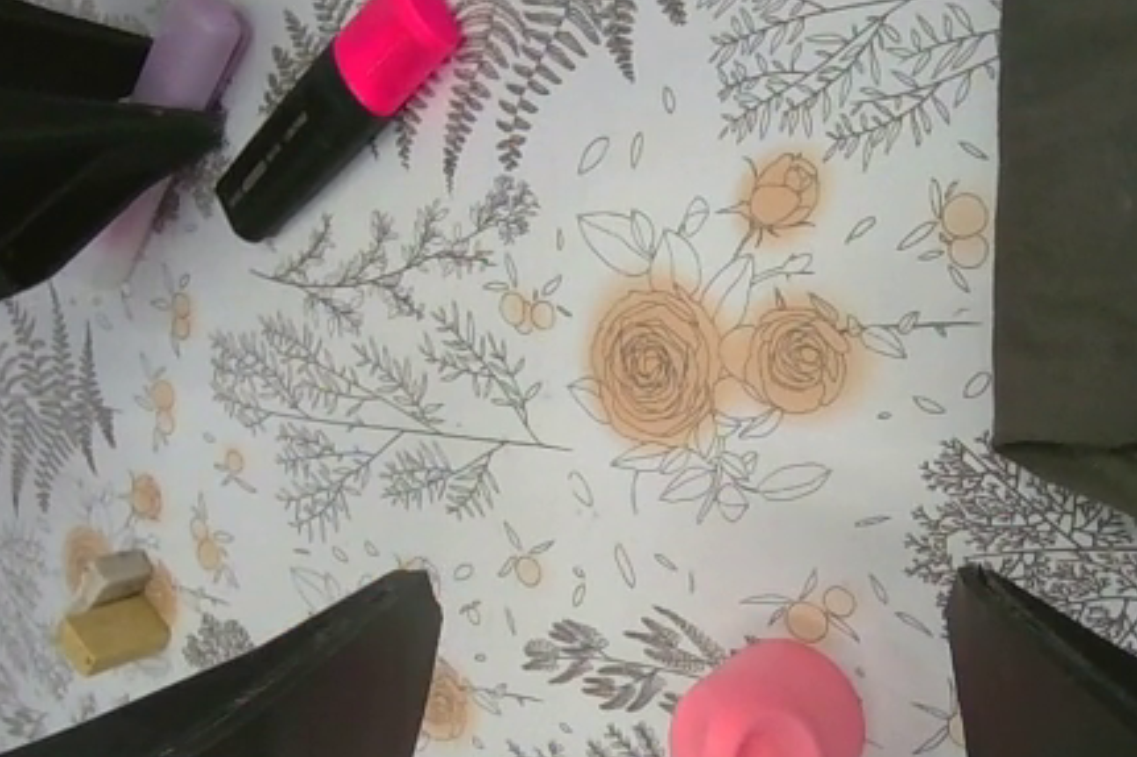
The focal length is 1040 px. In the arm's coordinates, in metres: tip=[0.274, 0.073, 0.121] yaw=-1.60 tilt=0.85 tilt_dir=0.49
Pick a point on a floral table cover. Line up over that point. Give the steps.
Floral table cover: pixel (621, 354)
Spot straight below the gripper: (924, 474)
Gap right in the picture ≈ -0.084 m
Gap up in the picture ≈ 0.026 m
Picture right, in the arm's axes = (cos(yaw), sin(yaw)) = (cos(-1.60), sin(-1.60)) = (-0.029, -1.000)
Picture up, in the arm's axes = (-sin(yaw), cos(yaw)) = (1.000, -0.029)
Move = gap right × picture right + gap up × picture up = -0.084 × (-0.029, -1.000) + 0.026 × (1.000, -0.029) = (0.028, 0.083) m
New position = tip + move = (0.274, 0.073) + (0.028, 0.083) = (0.302, 0.156) m
Distance to move = √(0.028² + 0.083²) = 0.088 m
Lined up to begin with (within 0.02 m)? 0.088 ≥ 0.02, so no
